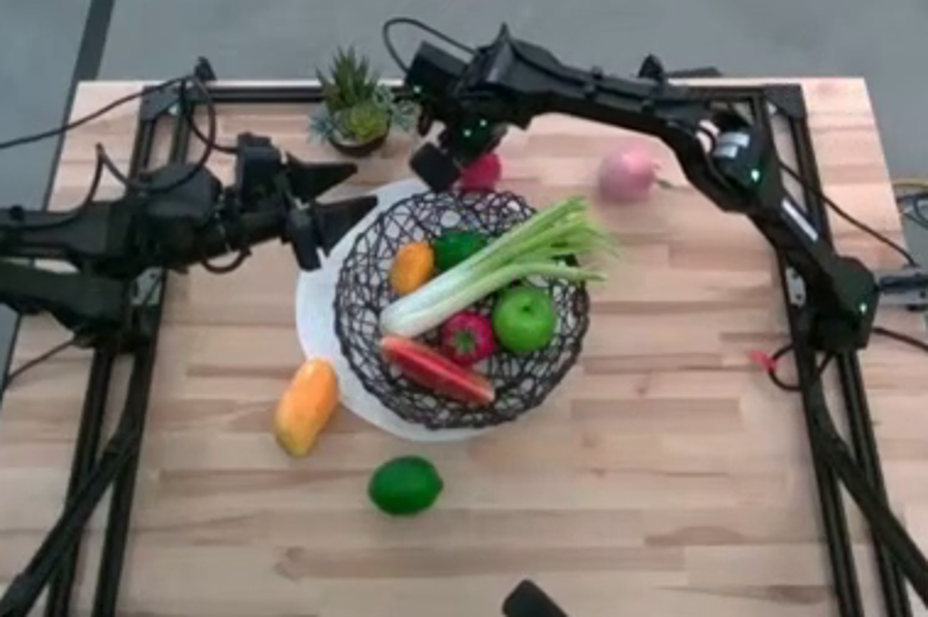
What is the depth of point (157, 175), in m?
0.715
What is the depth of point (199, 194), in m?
0.708
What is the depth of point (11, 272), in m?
0.849
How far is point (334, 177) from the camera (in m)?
0.868
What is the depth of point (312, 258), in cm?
75.1
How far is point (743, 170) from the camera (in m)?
0.770
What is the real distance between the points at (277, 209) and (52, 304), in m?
0.308
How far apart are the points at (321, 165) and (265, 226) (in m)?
0.108
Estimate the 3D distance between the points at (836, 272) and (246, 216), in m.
0.662
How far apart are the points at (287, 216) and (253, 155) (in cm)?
6.9
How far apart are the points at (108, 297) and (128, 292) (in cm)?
3.2
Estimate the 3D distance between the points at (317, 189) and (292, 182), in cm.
2.8
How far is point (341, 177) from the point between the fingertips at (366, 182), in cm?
4.3
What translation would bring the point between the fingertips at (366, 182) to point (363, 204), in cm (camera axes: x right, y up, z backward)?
0.2, -2.4, 4.1
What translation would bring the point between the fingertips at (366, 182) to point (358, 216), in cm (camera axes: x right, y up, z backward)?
-0.3, -3.6, 3.8
